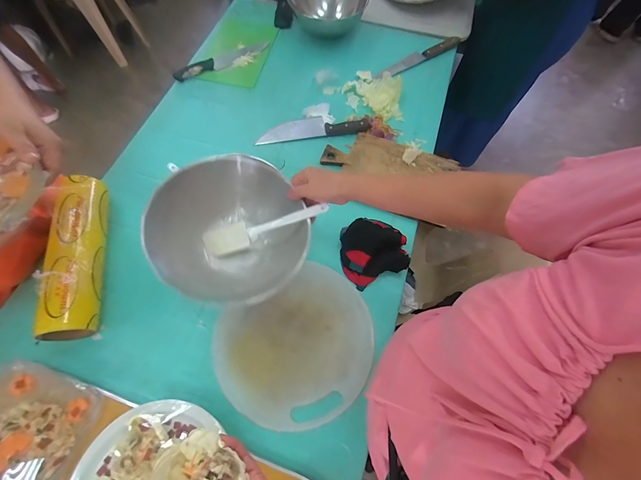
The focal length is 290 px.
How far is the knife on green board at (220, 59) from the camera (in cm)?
86.7
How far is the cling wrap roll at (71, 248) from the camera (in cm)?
56.5
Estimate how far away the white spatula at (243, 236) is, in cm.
48.9
